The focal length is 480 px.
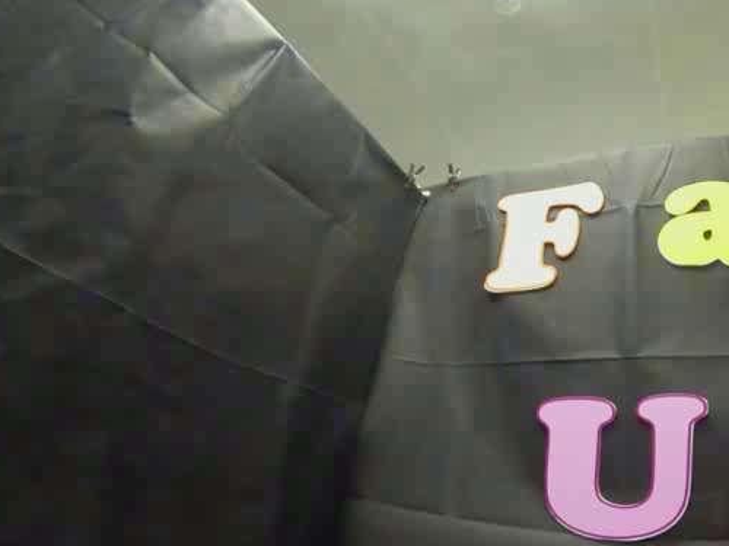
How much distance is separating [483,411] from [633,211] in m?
0.59

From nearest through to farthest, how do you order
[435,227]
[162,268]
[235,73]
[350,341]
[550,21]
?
[162,268], [235,73], [350,341], [435,227], [550,21]

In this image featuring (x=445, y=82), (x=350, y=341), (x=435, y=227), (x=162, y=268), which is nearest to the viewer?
(x=162, y=268)

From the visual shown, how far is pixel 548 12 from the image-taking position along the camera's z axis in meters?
1.61

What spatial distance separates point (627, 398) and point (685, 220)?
0.46m

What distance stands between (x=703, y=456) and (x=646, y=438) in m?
0.10

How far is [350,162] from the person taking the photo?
108.3 cm

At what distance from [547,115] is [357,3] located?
3.777 feet

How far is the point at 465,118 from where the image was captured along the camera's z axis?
2226mm

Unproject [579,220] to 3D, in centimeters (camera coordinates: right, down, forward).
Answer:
(47.3, -14.5, 95.2)

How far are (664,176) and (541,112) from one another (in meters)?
1.32

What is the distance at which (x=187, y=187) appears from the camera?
0.68 meters

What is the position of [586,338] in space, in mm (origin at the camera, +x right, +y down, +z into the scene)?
(405, 134, 767)

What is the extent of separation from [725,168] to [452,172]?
30.92 inches

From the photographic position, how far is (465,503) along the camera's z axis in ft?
2.34

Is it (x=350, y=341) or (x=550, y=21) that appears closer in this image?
(x=350, y=341)

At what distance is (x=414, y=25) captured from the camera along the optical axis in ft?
6.27

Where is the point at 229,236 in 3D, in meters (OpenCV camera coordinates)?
(-0.229, -0.072, 0.754)

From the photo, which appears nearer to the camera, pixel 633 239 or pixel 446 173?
pixel 633 239

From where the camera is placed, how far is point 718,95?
1.52 metres

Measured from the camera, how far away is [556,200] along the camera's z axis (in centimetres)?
102.8

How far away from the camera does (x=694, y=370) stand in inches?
23.60

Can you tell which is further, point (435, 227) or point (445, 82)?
point (445, 82)
